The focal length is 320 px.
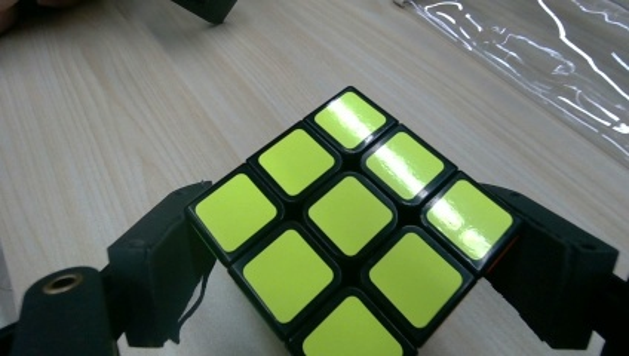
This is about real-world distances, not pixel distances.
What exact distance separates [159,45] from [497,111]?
204 mm

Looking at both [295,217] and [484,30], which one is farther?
[484,30]

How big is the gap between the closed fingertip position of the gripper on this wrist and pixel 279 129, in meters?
0.07

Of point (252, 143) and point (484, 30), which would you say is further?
point (484, 30)

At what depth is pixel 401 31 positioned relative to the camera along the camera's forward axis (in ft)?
0.66

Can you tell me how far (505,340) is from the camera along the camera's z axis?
0.12m

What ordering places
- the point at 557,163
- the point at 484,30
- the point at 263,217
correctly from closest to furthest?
the point at 263,217 < the point at 557,163 < the point at 484,30

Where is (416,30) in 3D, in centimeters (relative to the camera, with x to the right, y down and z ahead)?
(6.4, -9.3, 20.2)

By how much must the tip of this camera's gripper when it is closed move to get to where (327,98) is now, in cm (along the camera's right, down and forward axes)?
(-0.2, -5.0, 6.4)

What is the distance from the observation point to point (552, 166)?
0.497ft

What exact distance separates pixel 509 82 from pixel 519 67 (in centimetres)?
1.4

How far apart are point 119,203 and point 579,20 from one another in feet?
0.93

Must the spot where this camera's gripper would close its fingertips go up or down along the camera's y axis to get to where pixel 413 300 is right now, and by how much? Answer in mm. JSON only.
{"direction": "down", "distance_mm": 17}

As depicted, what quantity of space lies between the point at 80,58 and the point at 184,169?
0.12 meters

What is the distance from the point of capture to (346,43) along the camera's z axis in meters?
0.20

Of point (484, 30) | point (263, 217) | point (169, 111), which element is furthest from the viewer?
point (484, 30)

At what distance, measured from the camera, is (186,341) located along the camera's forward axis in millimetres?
120

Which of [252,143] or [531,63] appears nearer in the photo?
[252,143]

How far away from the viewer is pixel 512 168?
0.499 feet

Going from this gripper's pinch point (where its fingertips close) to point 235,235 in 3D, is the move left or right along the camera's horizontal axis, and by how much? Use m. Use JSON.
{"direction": "left", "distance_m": 0.025}

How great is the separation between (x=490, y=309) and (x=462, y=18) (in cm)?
17.6

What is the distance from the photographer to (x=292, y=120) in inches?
6.68

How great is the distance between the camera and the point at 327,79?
184 mm

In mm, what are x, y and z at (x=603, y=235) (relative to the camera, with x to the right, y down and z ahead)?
(122, 24, 135)

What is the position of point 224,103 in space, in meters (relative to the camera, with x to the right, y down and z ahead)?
(-0.049, -0.041, 0.178)

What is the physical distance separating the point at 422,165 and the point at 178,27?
203 millimetres

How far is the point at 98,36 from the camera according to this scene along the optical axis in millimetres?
210
